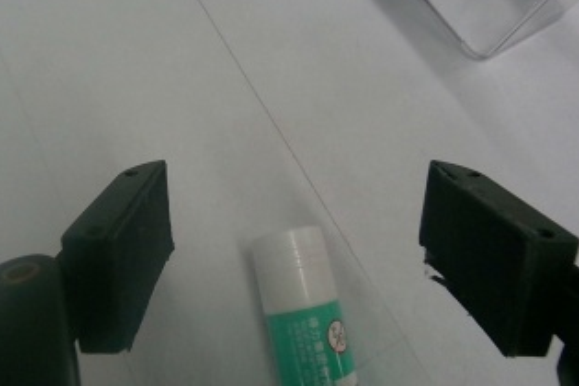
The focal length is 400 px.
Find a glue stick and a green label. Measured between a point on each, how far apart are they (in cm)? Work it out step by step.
Glue stick: pixel (306, 326), depth: about 12.3 cm
Green label: pixel (313, 353), depth: about 12.1 cm
Offset in the image plane: about 0.8 cm
Depth offset = 12.3 - 12.1 = 0.2 cm
Distance = sqrt(offset in the image plane^2 + depth offset^2) = sqrt(0.8^2 + 0.2^2) = 0.8 cm
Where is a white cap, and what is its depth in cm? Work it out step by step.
Position in the image: (295, 276)
Edge pixels: (284, 231), (301, 307)
Size in pixels = sqrt((301 - 284)^2 + (307 - 231)^2) = 78 px
Actual size: about 2.4 cm
Distance from the camera = focal length * actual size / size in pixels = 400 * 2.4 / 78 = 12.3 cm
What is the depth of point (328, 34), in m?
0.18
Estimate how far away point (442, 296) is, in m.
0.15
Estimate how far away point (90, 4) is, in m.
0.19
